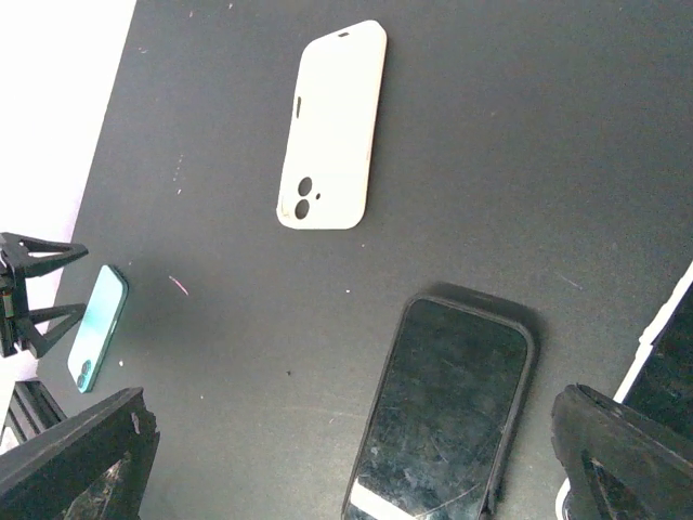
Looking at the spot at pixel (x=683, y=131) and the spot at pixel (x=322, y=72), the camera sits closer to the spot at pixel (x=683, y=131).
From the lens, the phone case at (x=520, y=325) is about 0.205 meters away.
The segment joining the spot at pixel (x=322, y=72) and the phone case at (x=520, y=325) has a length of 0.238 meters.
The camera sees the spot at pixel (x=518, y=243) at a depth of 0.223 meters.
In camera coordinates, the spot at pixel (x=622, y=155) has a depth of 0.199 meters.
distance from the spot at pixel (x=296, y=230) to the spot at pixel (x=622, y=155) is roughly 0.214 meters
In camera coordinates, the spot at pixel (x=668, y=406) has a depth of 0.165 meters.
